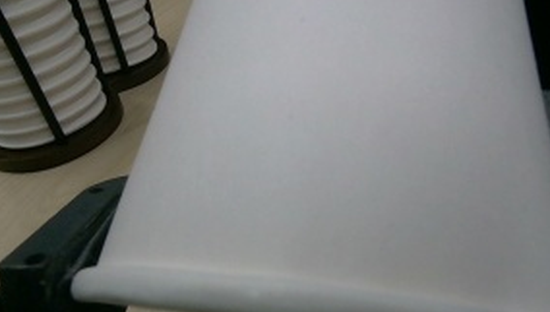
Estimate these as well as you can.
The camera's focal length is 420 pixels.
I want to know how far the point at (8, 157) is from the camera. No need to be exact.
That's 29 cm.
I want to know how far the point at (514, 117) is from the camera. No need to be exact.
That's 6 cm.
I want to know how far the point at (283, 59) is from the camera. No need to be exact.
That's 7 cm.
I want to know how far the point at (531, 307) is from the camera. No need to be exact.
That's 5 cm.
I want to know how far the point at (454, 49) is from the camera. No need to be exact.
That's 7 cm.
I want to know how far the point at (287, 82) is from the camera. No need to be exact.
That's 6 cm.
